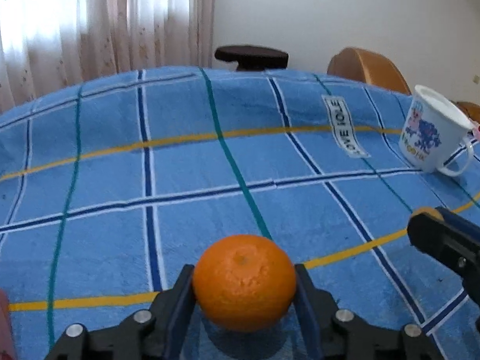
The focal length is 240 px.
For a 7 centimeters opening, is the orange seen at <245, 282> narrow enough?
yes
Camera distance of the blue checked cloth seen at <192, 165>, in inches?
8.2 inches
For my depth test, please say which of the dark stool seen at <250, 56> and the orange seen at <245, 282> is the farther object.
the dark stool
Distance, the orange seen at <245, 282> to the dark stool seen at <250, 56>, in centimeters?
189.5 centimeters
